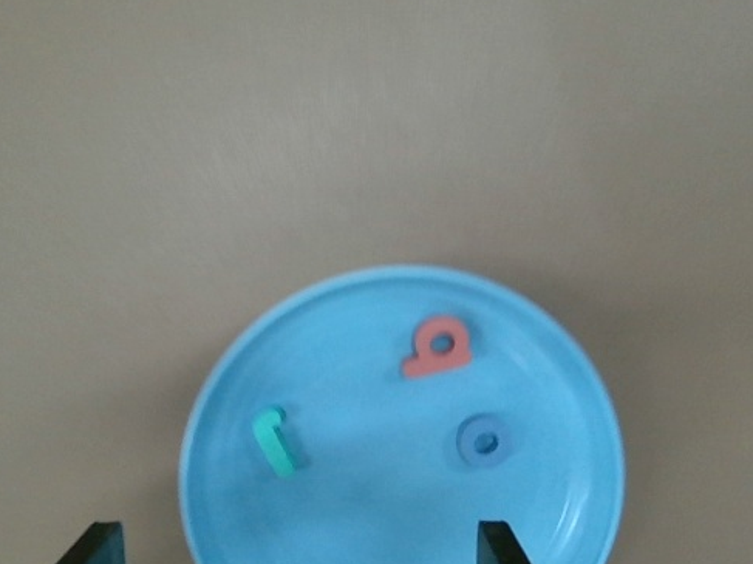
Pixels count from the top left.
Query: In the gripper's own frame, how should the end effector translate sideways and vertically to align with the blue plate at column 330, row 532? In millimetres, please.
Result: 5 millimetres right, then 57 millimetres down.
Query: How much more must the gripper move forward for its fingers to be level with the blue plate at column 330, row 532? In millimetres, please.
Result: 120 millimetres forward.
